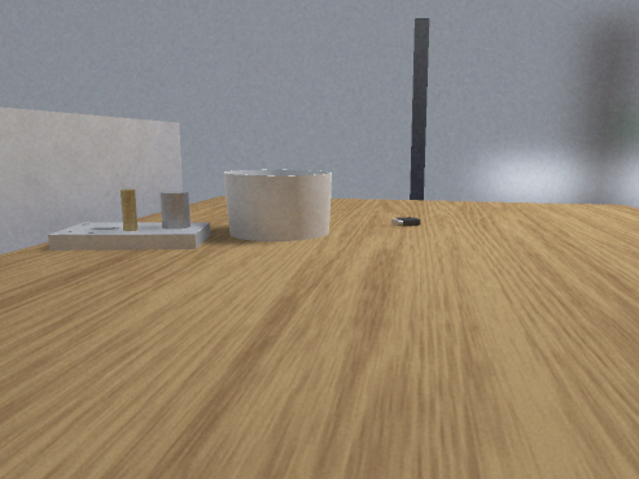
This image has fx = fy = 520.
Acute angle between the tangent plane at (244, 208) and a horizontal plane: 87 deg
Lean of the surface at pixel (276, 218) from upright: 4 deg
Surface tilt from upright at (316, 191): 2 deg
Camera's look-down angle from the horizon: 10 deg
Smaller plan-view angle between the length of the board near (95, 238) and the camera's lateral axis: 1 deg
